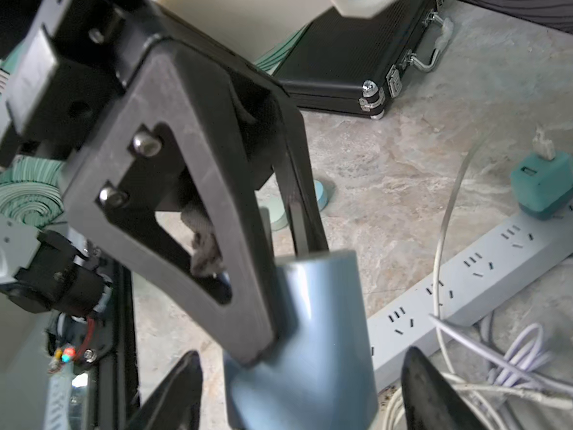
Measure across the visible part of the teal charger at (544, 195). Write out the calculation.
Actual size ≈ 5.2 cm
Edge pixels: (539, 156), (548, 217)
Apparent size = √((548 - 539)² + (217 - 156)²) = 62 px
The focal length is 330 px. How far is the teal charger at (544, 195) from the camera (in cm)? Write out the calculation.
Distance = focal length × actual size / apparent size = 330 × 5.2 / 62 = 27.7 cm
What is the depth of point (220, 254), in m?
0.097
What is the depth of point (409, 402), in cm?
9.3
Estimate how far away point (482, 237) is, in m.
0.317
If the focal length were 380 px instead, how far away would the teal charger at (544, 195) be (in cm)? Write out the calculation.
Distance = focal length × actual size / apparent size = 380 × 5.2 / 62 = 31.9 cm
